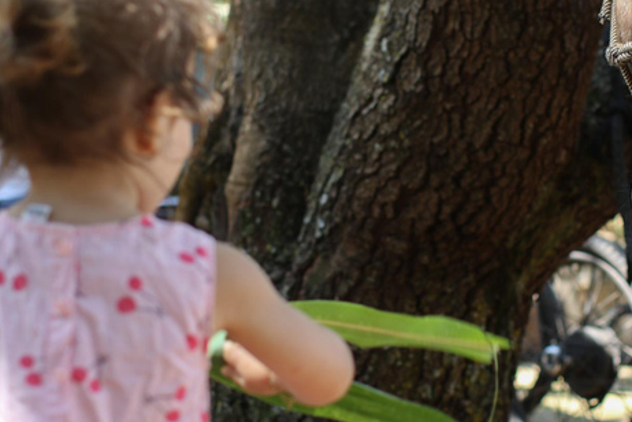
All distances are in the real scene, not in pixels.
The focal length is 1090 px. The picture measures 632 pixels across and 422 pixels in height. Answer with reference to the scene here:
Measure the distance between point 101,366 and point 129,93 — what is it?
36 centimetres

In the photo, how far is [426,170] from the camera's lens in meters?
3.34

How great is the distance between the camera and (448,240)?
11.3 feet

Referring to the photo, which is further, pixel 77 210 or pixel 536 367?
pixel 536 367

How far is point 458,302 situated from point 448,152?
53 centimetres

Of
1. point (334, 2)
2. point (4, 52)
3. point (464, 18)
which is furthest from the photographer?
point (334, 2)

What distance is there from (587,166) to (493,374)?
772 millimetres

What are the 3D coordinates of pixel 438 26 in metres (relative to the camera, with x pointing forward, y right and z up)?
(3.23, 0.37, 0.55)

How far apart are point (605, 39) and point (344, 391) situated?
2306 mm

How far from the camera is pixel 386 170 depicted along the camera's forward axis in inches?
133

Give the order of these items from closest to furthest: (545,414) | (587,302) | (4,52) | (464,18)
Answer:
1. (4,52)
2. (464,18)
3. (587,302)
4. (545,414)

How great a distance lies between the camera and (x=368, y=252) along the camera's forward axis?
11.3 ft

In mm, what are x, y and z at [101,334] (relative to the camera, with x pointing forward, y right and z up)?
(1440, -278, -161)

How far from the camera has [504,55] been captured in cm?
321

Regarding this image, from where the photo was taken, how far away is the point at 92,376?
4.71ft

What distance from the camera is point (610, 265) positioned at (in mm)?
4872

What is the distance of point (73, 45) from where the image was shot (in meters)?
1.42

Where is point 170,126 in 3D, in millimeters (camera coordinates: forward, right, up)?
(1538, -204, 118)

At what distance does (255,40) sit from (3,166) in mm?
2276

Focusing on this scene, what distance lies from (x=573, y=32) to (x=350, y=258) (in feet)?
3.24

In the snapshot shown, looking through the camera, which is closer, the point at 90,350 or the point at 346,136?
the point at 90,350

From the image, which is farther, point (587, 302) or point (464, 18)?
point (587, 302)

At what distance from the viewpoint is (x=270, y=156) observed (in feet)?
12.0
